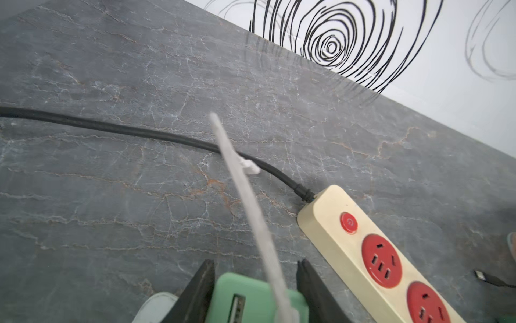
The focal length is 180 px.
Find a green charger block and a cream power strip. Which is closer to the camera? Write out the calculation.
Green charger block: pixel (242, 298), depth ≈ 8.1 cm
Cream power strip: pixel (391, 288), depth ≈ 13.9 cm
Depths: 8.1 < 13.9
Answer: green charger block
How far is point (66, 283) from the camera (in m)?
0.110
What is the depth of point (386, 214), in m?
0.212
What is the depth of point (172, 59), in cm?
23.3
